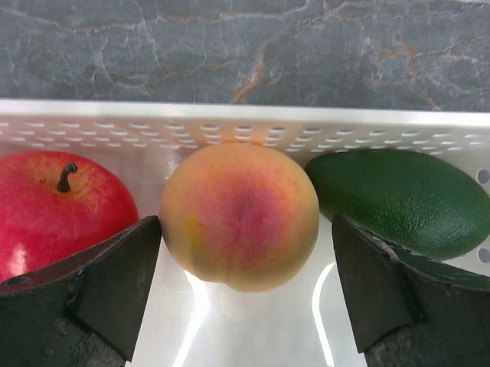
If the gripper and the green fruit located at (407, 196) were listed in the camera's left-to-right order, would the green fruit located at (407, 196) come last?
yes
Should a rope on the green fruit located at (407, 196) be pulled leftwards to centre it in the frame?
yes
